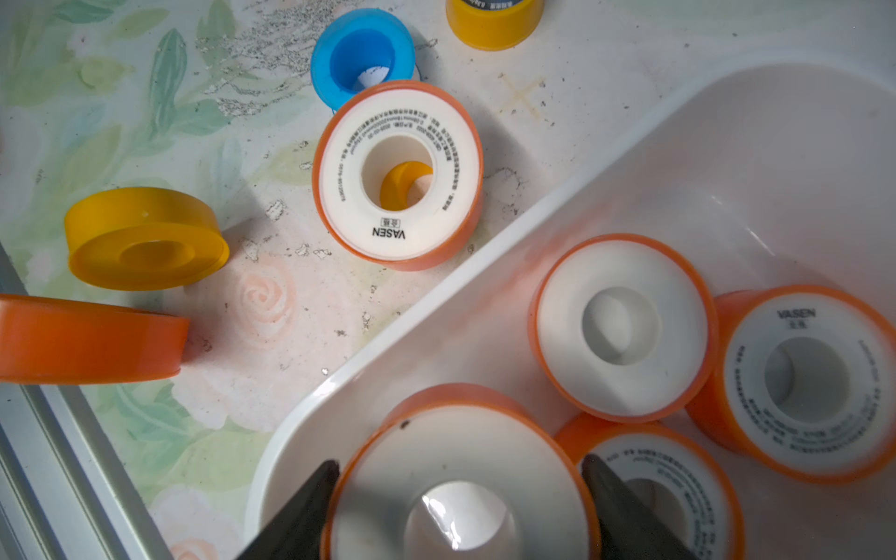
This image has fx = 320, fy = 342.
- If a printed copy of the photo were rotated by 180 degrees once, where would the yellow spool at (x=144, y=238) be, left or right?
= right
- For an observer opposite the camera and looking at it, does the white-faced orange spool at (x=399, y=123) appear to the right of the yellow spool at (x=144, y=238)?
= no
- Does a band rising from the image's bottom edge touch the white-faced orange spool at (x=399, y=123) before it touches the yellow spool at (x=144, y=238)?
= no
